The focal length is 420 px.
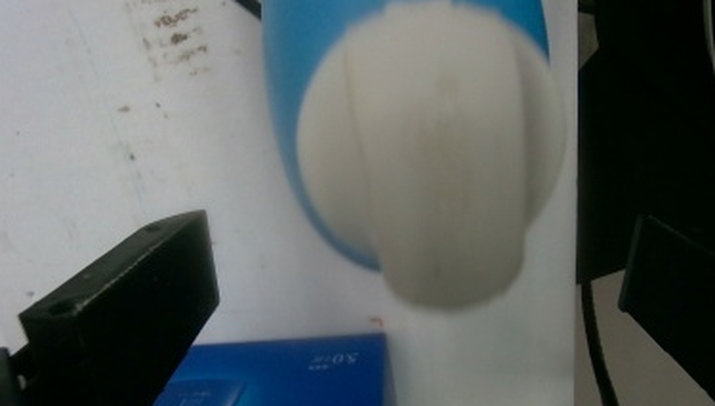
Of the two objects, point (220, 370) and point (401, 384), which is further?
point (401, 384)

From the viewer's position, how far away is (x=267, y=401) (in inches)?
10.02

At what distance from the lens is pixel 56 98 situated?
27.9cm

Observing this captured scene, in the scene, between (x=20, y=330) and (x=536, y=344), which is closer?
(x=536, y=344)

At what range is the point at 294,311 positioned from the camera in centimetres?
31.1

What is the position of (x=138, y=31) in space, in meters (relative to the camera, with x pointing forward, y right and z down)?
(0.261, -0.134, -0.105)

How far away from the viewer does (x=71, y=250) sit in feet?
1.02

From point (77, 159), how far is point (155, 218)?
0.06 metres

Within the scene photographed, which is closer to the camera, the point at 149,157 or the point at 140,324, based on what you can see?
the point at 140,324

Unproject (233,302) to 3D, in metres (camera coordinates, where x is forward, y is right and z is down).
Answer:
(0.313, -0.093, 0.075)

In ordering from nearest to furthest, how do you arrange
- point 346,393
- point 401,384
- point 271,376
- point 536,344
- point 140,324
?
point 140,324 < point 346,393 < point 271,376 < point 536,344 < point 401,384

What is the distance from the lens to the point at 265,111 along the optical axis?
26.9 cm

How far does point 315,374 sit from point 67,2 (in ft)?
0.91

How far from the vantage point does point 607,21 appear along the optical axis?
0.33m

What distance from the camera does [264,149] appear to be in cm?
27.6

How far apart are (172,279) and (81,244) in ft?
0.93

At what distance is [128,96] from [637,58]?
0.39 m

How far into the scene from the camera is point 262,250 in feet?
0.98

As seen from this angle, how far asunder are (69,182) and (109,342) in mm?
285

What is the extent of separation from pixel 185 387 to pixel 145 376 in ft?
0.78

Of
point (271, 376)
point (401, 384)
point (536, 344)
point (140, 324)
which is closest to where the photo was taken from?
point (140, 324)

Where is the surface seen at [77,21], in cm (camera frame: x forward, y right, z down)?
(26.3, -17.2, -11.1)

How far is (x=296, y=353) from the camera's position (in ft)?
0.98
